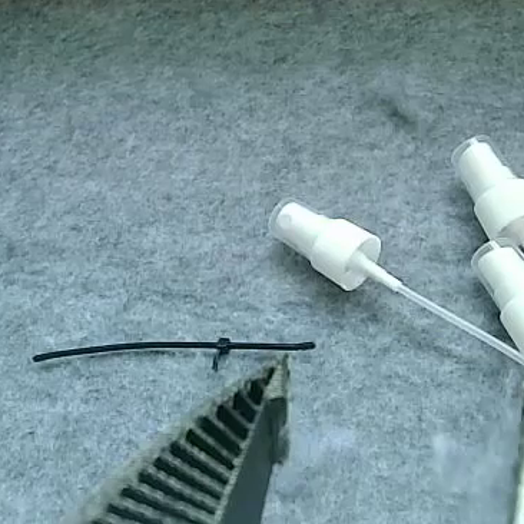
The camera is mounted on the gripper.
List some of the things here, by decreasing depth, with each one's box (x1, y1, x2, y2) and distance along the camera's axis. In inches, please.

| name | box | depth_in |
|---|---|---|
| black cable tie | [31, 336, 316, 371] | 9.4 |
| white spray nozzle | [269, 200, 401, 291] | 9.1 |

